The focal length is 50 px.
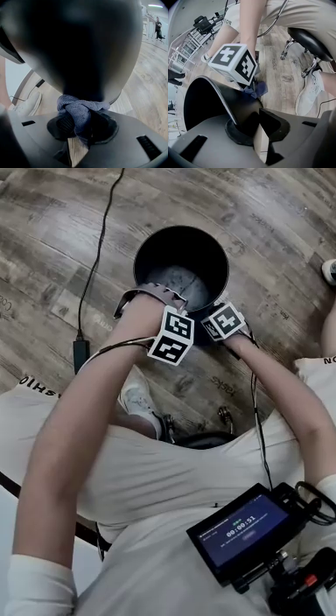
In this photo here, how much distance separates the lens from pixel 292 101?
0.22 meters

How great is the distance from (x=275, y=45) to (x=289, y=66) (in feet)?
0.87

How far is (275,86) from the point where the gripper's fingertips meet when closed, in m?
0.20

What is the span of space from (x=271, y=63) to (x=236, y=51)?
31.2cm

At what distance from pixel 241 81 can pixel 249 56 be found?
56mm

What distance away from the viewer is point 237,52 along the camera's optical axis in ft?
0.24

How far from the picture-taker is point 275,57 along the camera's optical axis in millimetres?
329

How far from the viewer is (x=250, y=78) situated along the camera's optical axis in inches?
4.71

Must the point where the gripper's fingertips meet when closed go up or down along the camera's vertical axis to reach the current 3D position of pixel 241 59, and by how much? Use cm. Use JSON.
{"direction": "up", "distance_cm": 9.5}

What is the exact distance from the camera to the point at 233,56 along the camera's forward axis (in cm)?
7.3

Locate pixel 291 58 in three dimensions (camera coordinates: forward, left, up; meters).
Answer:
(0.297, -0.310, 0.205)

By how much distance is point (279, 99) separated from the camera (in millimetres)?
244

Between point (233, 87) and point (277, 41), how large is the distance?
62.2cm

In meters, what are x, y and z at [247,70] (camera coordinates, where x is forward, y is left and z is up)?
(0.101, 0.009, 0.028)

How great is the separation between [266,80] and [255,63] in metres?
0.19

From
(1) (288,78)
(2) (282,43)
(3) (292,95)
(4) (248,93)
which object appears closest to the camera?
(4) (248,93)

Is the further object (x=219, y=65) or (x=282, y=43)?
(x=282, y=43)

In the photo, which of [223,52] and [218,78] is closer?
[223,52]

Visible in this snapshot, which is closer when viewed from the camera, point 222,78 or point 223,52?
point 223,52

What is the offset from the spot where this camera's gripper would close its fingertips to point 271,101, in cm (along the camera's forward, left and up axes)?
(14.3, -9.1, -4.1)

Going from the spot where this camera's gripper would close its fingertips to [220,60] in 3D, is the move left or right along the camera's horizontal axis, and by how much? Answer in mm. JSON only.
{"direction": "left", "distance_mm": 75}

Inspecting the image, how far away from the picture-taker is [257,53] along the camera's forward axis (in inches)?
7.10

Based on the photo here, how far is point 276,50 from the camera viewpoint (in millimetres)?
347

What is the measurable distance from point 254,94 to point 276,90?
5.57 inches

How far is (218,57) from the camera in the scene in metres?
0.08

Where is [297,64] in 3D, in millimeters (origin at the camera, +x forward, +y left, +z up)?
(272, -336, 146)

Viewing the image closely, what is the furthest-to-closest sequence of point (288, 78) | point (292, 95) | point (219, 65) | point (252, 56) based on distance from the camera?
point (288, 78), point (292, 95), point (252, 56), point (219, 65)
